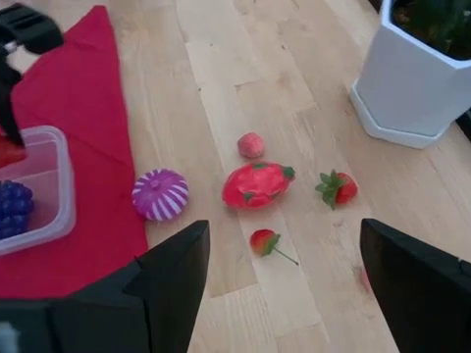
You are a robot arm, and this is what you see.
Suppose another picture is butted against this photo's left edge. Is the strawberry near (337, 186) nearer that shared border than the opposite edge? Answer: no
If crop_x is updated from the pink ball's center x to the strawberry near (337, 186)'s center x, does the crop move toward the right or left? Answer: right
